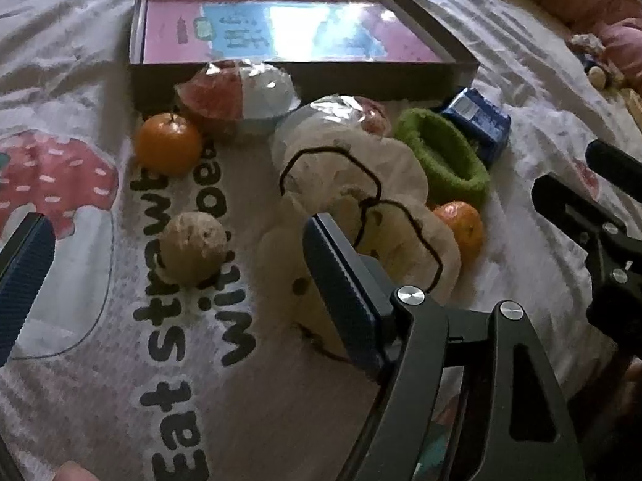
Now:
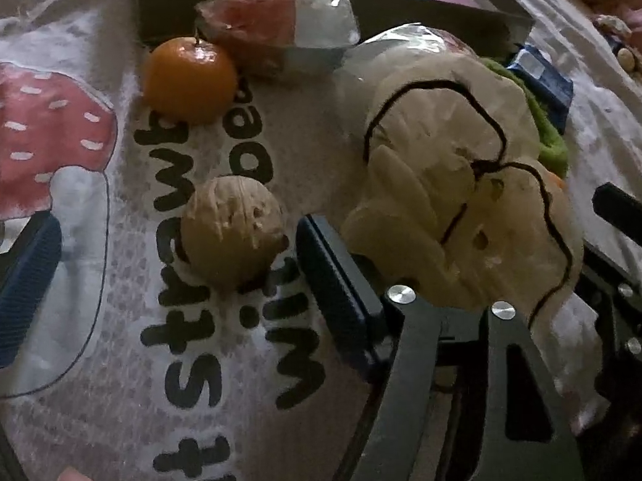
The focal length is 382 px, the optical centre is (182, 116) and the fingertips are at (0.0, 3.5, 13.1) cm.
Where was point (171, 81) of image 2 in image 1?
[153, 148]
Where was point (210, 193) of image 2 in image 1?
[176, 222]
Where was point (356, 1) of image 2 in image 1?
[299, 74]
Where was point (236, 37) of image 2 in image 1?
[201, 114]
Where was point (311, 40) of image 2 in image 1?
[256, 113]
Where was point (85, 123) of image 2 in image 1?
[96, 176]
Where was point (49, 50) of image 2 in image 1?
[66, 119]
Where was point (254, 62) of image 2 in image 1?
[216, 130]
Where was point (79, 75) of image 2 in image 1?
[90, 140]
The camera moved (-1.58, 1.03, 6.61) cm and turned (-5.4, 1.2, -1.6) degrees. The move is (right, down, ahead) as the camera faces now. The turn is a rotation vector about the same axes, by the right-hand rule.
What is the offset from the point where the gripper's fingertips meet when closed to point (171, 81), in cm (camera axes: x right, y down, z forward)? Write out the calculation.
Match in image 1: (153, 148)
Lens distortion: small
Without the rotation = (153, 148) rotated by (5.4, -1.2, 1.6) degrees = (145, 111)
Parallax in y = 111 - 81 = 30 px
Pixels from centre = 111 - 116 = -5 px
Depth = (focal length · move down - pixels from centre · move ahead) / parallax = (382 · 1.03 - (-5) · 6.61) / 30 = (393.46 - (-33.05)) / 30 = 426.51 / 30 = 14.2 cm
Right of the camera = (x - centre x) · depth / focal length = (171 - 182) · 14.2 / 382 = -0.4 cm
Down from the camera = (y - centre y) · depth / focal length = (81 - 116) · 14.2 / 382 = -1.3 cm
From the fingertips = (right, down, depth) - fingertips = (-0.4, -1.3, 14.2) - (0.0, 3.5, 13.1) = (-0.4, -4.8, 1.1) cm
Between the fingers? no
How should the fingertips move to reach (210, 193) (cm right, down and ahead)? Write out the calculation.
Match in image 1: (176, 222)
Lens distortion: small
Without the rotation = (176, 222) rotated by (5.4, -1.2, 1.6) degrees = (166, 184)
Parallax in x = 166 - 210 = -44 px
Pixels from centre = 166 - 182 = -16 px
Depth = (focal length · move right - pixels from centre · move ahead) / parallax = (382 · (-1.58) - (-16) · 6.61) / (-44) = (-603.56 - (-105.76)) / (-44) = -497.8 / (-44) = 11.3 cm
Right of the camera = (x - centre x) · depth / focal length = (210 - 182) · 11.3 / 382 = 0.8 cm
Down from the camera = (y - centre y) · depth / focal length = (193 - 116) · 11.3 / 382 = 2.3 cm
From the fingertips = (right, down, depth) - fingertips = (0.8, 2.3, 11.3) - (0.0, 3.5, 13.1) = (0.8, -1.2, -1.8) cm
Between the fingers? maybe
